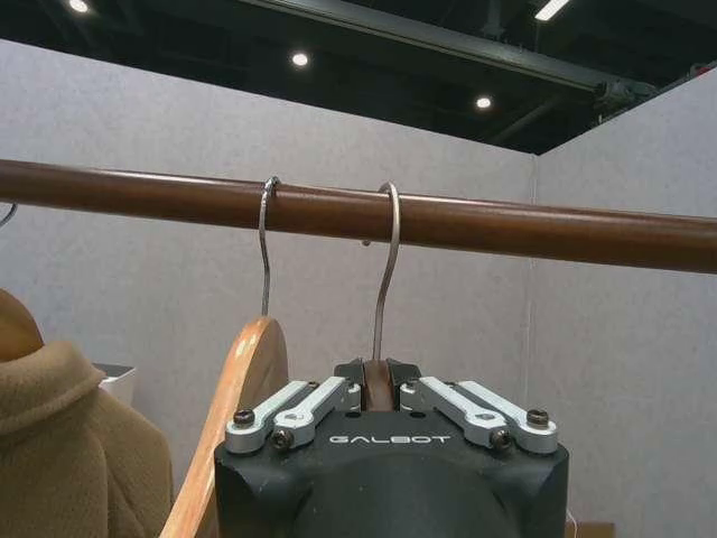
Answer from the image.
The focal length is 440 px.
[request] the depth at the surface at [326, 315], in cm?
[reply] 181.4 cm
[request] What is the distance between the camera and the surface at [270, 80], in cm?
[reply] 444.4 cm
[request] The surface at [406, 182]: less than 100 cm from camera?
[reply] no
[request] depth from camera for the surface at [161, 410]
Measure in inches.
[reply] 65.6 in
